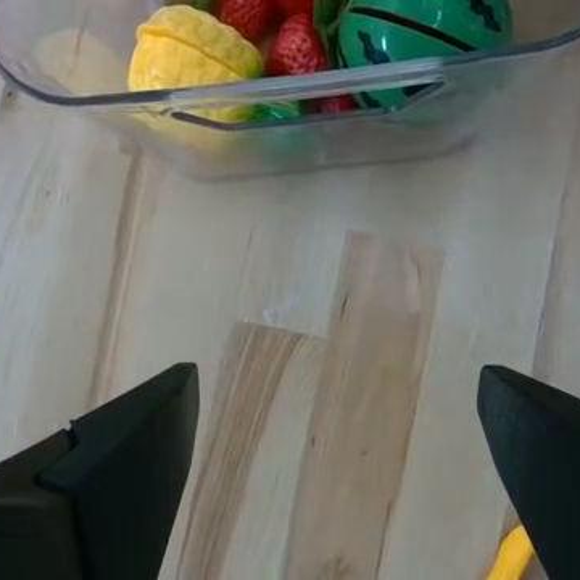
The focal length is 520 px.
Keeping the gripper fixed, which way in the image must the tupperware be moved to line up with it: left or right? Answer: right
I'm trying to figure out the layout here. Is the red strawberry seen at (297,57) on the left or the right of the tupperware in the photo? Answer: right
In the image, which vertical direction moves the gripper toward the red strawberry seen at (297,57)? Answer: up
